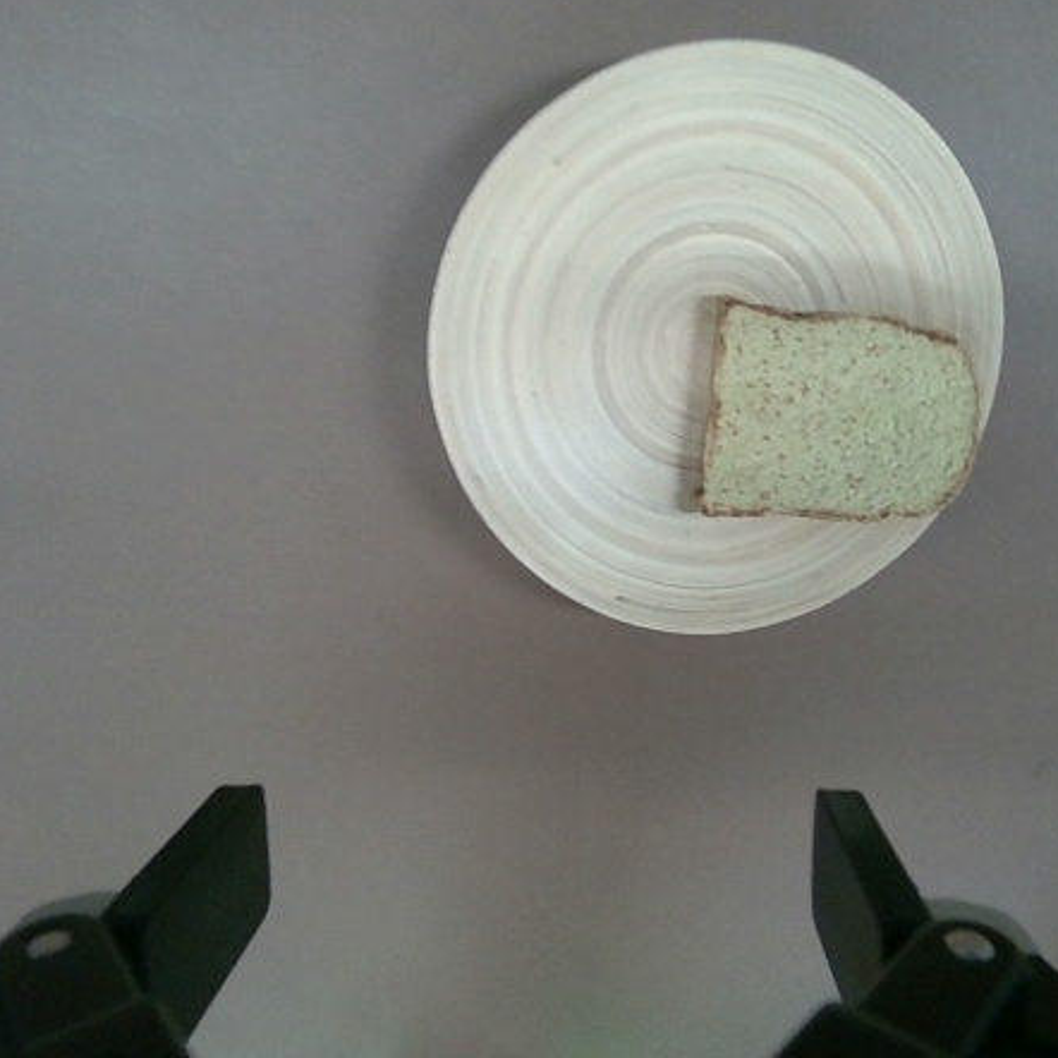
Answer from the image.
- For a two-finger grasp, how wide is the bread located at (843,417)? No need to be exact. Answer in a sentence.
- That'd be about 14 cm.
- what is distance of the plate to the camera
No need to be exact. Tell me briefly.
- Around 47 cm.
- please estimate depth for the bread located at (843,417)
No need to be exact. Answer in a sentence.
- It's 50 cm away.
